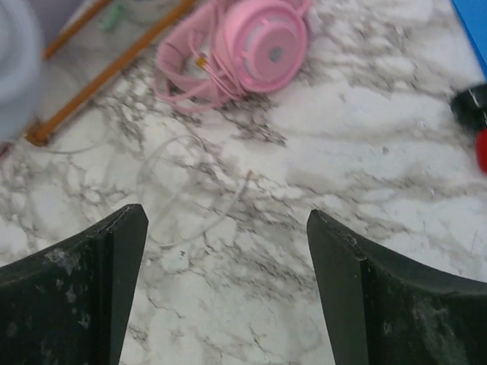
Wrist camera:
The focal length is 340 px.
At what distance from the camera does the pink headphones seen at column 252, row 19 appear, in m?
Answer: 0.340 m
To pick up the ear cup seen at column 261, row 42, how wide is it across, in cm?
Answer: 10.2 cm
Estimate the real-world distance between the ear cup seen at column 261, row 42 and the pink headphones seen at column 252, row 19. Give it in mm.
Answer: 24 mm
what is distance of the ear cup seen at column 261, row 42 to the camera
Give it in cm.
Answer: 34.6 cm
